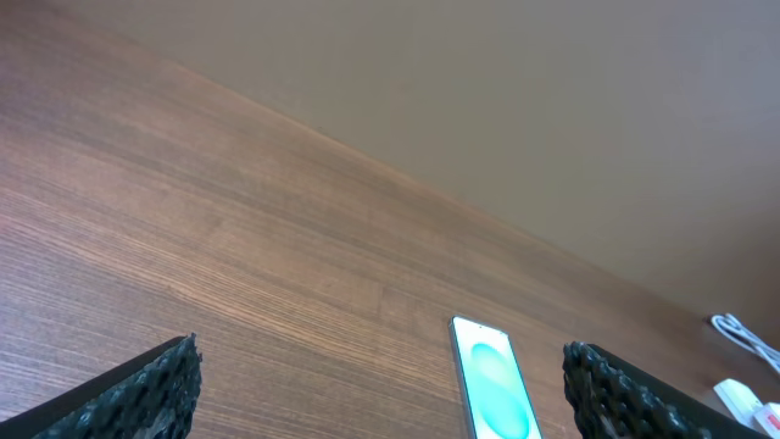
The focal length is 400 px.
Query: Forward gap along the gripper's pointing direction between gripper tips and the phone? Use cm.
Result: 16.1 centimeters.
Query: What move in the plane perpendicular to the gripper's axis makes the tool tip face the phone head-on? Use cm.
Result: Right: 9.0 centimeters; down: 21.2 centimeters.
